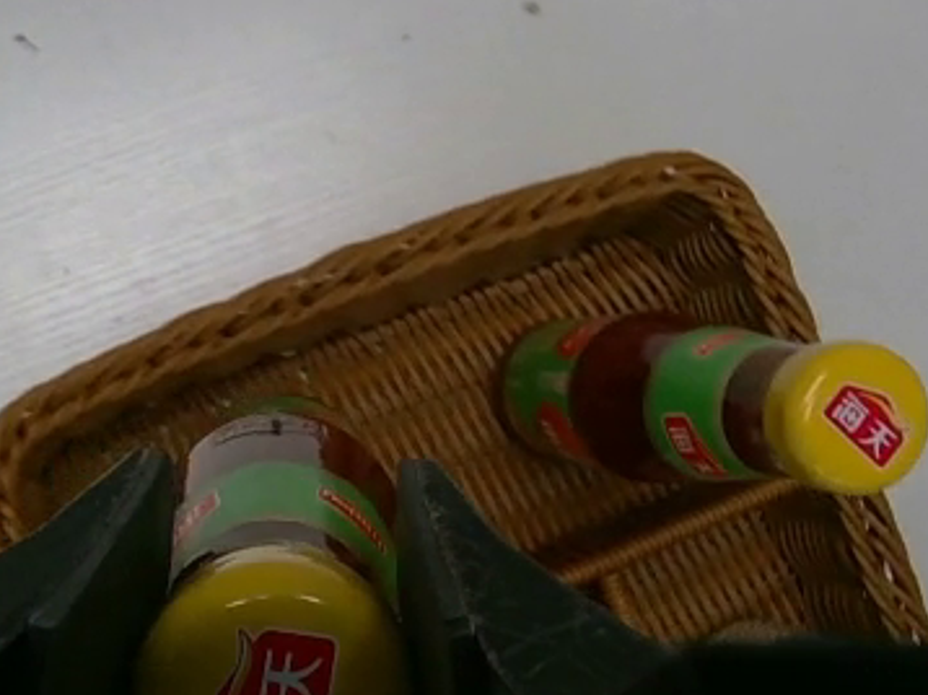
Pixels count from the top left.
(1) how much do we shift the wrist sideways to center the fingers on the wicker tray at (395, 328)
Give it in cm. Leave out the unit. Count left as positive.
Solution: -3.3
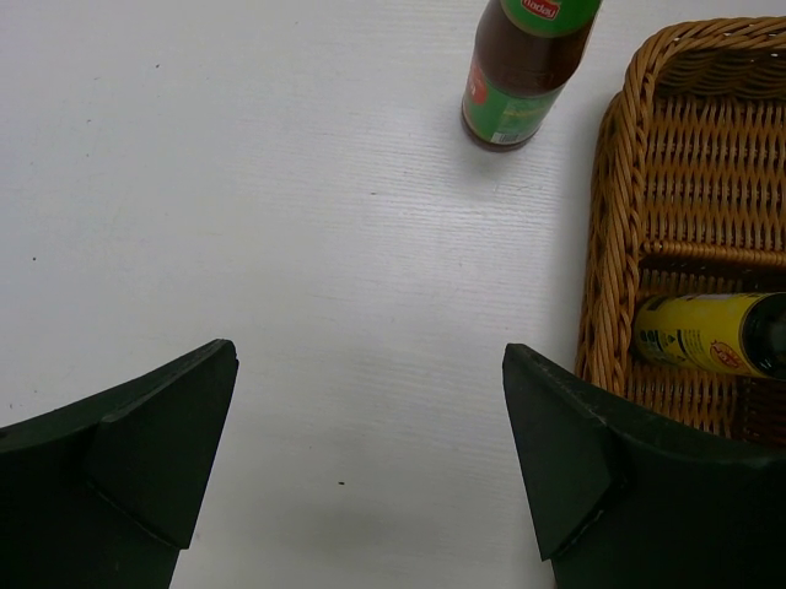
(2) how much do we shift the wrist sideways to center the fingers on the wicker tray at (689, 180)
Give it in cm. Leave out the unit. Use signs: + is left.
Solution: -20.0
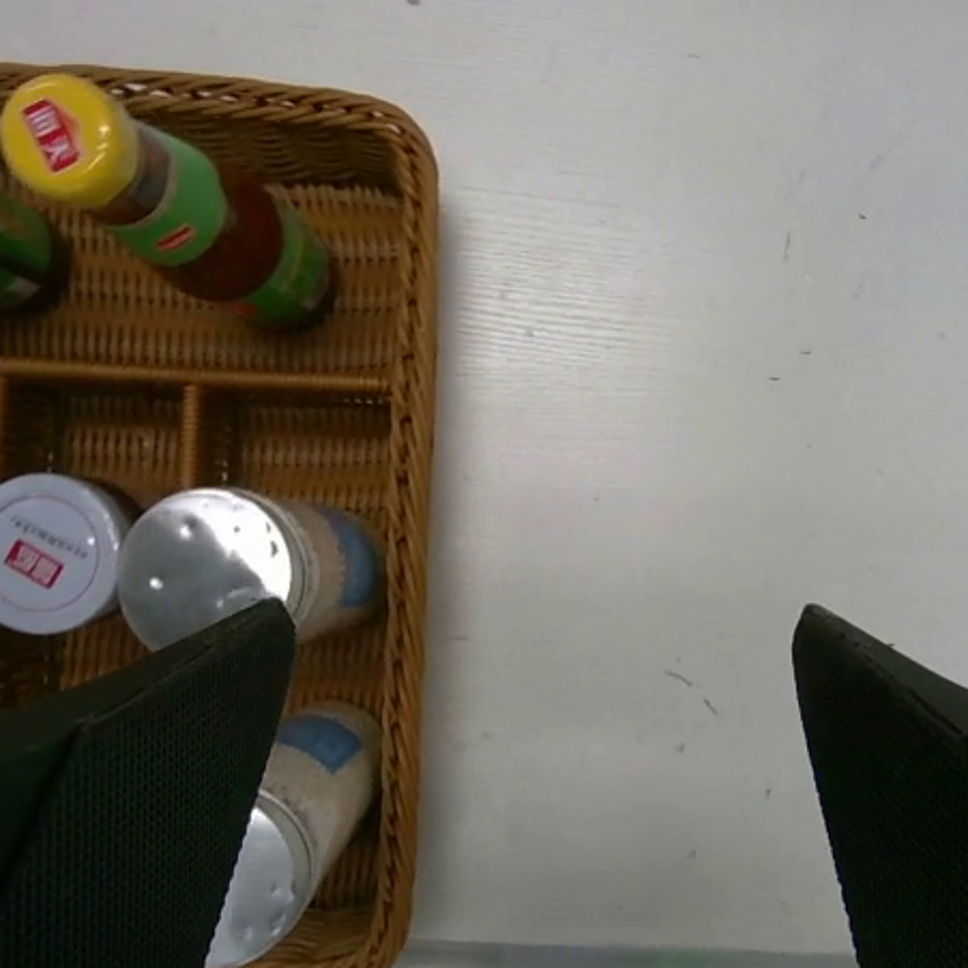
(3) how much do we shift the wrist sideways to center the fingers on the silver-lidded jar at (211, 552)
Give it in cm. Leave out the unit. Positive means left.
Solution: 11.0
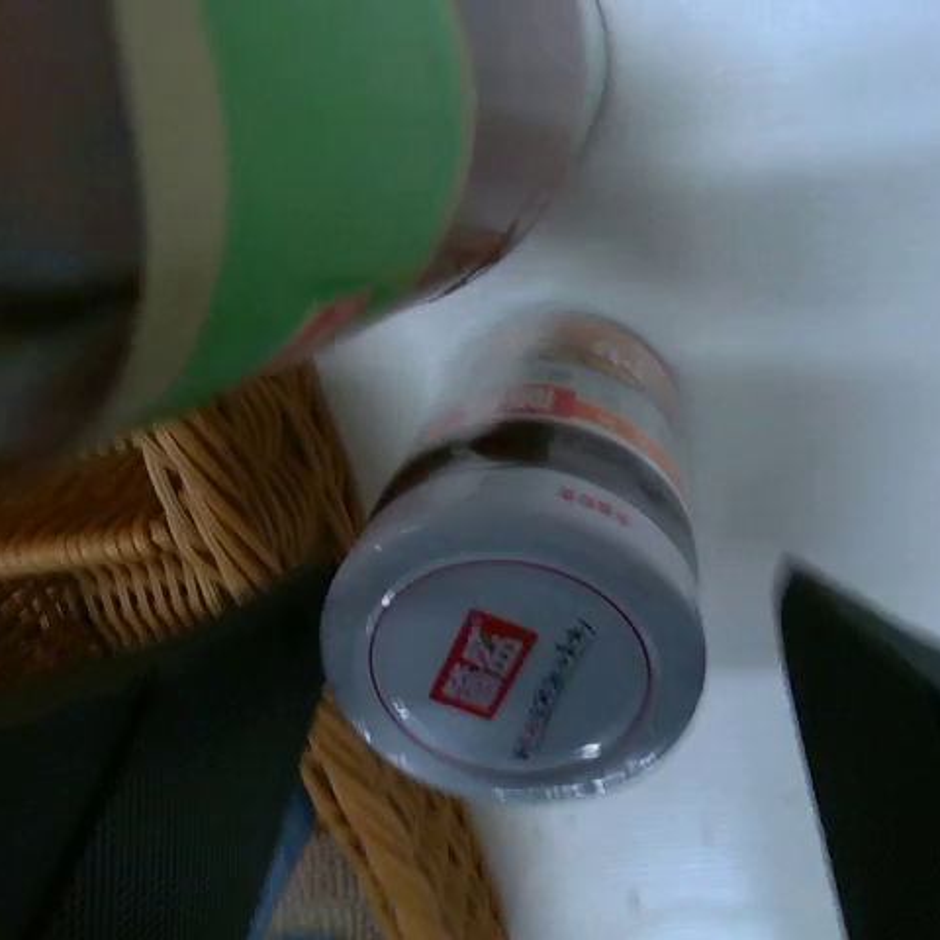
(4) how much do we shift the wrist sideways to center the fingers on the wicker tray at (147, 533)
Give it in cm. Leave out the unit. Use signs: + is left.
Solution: 8.1
